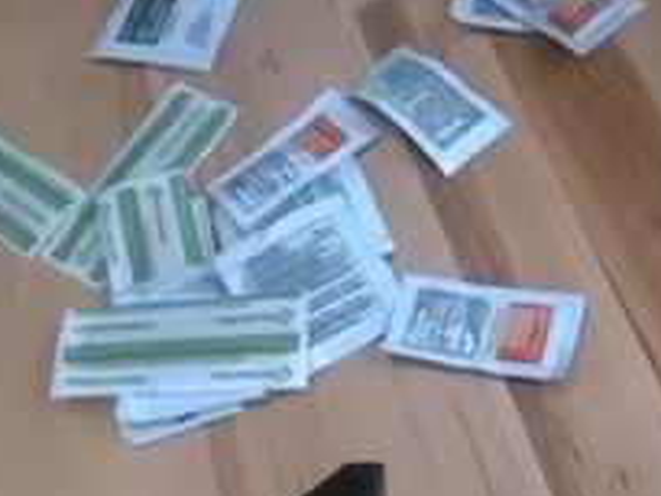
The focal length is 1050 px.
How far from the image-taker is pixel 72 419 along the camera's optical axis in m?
0.370

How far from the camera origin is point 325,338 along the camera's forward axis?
35.4 centimetres

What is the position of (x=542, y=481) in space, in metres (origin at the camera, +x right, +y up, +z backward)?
(0.065, -0.071, -0.310)

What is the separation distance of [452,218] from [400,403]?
0.232 feet

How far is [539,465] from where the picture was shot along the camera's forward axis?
313mm

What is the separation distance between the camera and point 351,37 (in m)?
0.426

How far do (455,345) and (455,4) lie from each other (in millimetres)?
148

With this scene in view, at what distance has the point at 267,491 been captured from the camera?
0.335m

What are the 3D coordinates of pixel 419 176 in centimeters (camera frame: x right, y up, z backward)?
(3.4, 2.5, -38.1)

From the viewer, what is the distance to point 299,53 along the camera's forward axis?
42.9cm

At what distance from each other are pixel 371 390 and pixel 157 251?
4.02 inches

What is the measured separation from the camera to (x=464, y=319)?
345 mm

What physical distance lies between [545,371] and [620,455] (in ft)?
0.119

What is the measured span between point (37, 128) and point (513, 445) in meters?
0.242

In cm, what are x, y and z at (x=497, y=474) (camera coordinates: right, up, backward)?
(5.2, -7.0, -31.6)

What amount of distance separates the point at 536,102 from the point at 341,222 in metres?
0.085

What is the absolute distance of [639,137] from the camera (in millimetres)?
363

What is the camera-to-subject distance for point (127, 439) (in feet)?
1.177

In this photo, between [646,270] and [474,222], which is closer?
[646,270]
